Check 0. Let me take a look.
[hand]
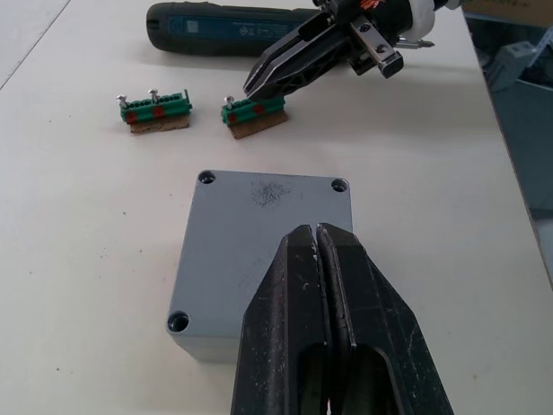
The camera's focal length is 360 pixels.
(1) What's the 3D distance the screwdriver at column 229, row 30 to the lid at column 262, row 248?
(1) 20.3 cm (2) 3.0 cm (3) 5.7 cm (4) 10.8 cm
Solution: (1)
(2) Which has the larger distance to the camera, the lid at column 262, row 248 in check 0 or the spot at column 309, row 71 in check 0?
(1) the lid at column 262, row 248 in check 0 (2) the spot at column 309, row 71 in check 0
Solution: (2)
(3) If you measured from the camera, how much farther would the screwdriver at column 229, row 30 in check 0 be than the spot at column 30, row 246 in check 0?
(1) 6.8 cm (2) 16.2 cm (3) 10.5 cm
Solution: (1)
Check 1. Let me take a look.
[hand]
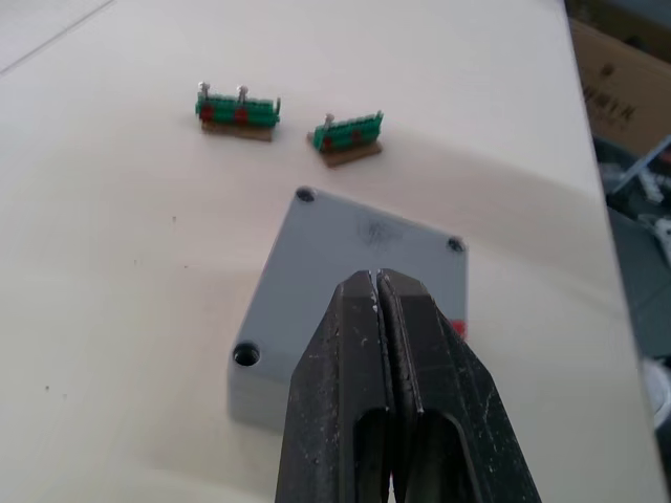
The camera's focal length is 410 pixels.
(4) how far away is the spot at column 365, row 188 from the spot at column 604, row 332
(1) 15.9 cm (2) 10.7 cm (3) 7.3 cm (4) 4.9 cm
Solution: (1)
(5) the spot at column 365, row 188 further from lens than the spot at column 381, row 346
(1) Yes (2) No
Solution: (1)
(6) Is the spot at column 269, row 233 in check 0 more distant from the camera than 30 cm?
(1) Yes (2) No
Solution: (2)
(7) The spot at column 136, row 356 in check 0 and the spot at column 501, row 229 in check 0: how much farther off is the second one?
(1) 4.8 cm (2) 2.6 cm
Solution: (1)
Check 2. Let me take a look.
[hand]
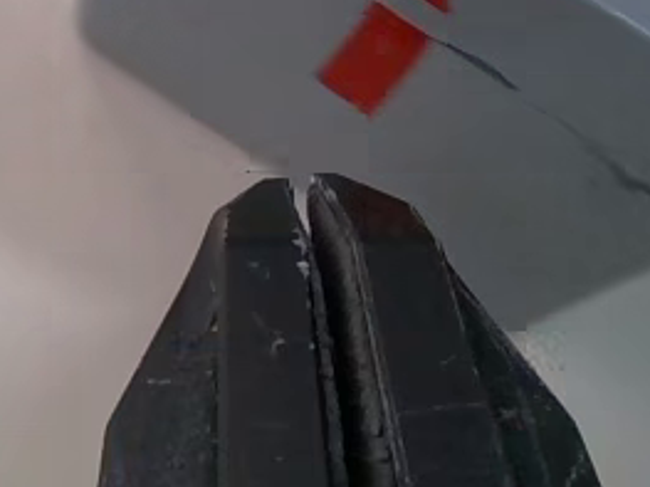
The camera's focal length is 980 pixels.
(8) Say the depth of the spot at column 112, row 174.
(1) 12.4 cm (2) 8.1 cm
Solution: (1)
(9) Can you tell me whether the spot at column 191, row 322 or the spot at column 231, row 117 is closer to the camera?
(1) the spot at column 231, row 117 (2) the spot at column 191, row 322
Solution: (2)
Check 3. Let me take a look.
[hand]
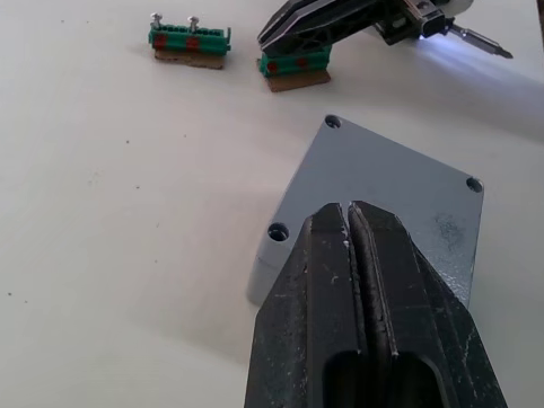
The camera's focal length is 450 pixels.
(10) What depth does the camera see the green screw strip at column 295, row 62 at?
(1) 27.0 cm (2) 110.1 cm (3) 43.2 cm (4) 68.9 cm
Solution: (1)
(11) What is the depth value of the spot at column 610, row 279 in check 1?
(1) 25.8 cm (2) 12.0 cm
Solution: (1)
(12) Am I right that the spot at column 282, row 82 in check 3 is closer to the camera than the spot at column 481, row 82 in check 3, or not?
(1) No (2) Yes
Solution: (2)
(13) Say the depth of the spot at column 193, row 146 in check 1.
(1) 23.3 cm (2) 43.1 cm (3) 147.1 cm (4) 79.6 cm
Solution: (1)
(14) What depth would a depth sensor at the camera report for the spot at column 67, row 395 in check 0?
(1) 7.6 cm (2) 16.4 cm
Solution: (2)
